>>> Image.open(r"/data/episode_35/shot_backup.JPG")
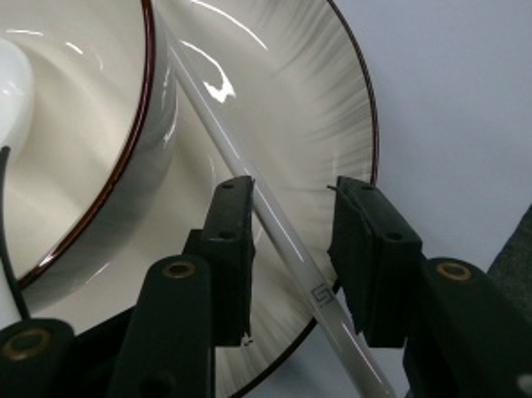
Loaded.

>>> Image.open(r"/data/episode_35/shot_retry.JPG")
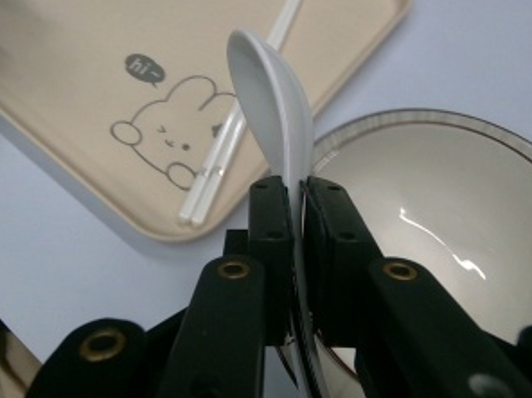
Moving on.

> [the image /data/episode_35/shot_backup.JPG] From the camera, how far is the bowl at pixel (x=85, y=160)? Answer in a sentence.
I'd say 14.6 centimeters.
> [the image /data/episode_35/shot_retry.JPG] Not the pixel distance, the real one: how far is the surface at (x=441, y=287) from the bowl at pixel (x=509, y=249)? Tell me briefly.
roughly 16.7 centimeters
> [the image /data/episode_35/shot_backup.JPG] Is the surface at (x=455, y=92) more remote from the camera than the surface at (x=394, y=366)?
yes
